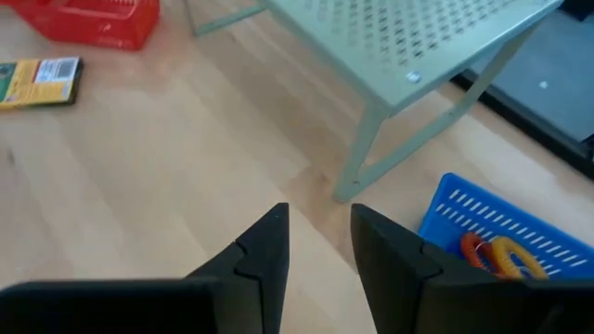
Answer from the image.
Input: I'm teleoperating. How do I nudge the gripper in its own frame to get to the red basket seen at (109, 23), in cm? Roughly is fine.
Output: 23 cm left, 9 cm up and 29 cm forward
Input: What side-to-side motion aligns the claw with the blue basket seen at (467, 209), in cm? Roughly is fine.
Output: 15 cm right
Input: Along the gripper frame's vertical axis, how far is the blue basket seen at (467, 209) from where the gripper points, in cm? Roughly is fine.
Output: 8 cm down
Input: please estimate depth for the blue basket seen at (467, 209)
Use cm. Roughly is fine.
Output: 28 cm
